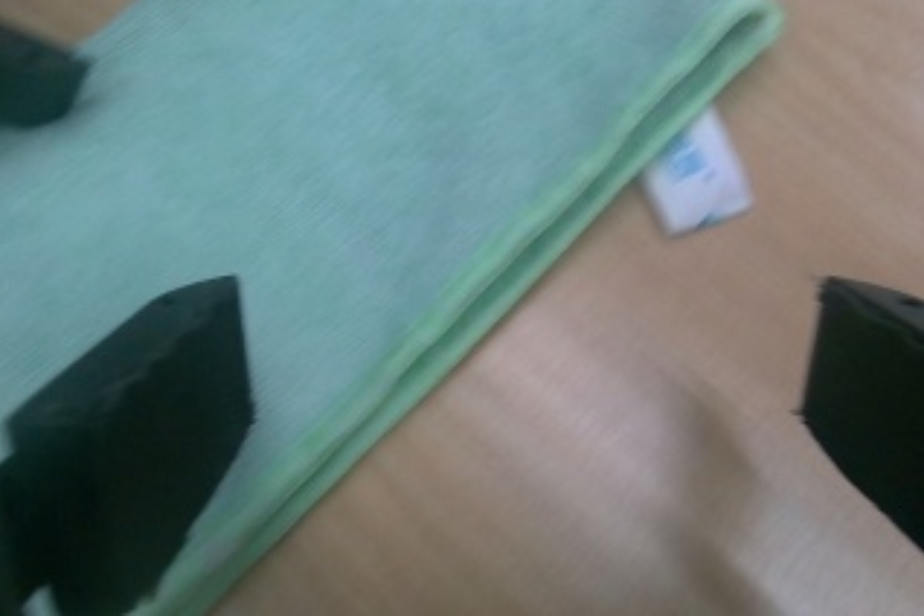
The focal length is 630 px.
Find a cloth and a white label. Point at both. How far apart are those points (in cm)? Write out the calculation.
Cloth: pixel (216, 167), depth ≈ 14.1 cm
White label: pixel (701, 178), depth ≈ 13.9 cm
Offset across the image ≈ 10.8 cm
Depth offset = 14.1 − 13.9 = 0.2 cm
Straight-line distance = √(offset across the image² + depth offset²) = √(10.8² + 0.2²) = 10.8 cm
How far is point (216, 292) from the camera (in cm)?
8.4
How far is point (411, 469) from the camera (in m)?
0.117
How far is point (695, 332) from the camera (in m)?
0.127
